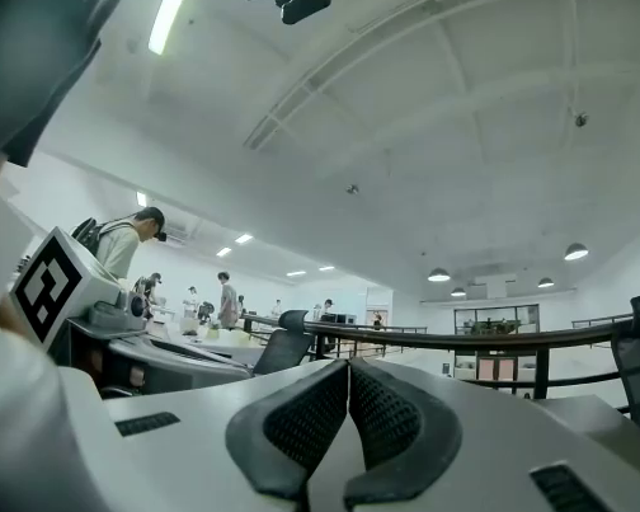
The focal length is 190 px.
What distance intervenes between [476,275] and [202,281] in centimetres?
921.0

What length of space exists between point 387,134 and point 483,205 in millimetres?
2644

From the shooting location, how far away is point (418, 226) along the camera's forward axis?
172.43 inches

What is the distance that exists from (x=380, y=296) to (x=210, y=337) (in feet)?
15.439

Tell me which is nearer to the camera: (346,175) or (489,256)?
(346,175)

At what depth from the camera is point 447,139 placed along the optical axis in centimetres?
224.5

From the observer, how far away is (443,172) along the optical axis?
2817mm

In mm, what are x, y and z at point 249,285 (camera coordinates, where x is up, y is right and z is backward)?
(-939, -2326, -6199)

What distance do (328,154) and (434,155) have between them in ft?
5.840

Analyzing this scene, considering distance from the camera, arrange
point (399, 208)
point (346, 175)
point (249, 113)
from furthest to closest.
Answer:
point (399, 208), point (346, 175), point (249, 113)

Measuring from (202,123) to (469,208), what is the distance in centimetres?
523.3

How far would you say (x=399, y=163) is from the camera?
293.1 centimetres

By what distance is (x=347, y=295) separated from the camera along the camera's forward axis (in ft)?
18.392

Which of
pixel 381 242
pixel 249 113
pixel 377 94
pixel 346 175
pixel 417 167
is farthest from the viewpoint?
pixel 381 242

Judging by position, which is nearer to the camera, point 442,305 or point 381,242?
point 381,242

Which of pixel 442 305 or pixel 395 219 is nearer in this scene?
pixel 395 219

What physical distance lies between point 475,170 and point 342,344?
203.24 inches

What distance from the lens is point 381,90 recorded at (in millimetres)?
1911

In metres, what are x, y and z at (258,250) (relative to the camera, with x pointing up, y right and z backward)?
(0.174, -2.048, -6.351)

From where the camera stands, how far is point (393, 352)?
206.34 inches

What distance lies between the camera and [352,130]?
2.546m

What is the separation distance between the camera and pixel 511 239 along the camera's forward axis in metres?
3.650

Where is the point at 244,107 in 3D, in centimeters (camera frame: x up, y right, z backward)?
(201.0, -109.1, -222.9)
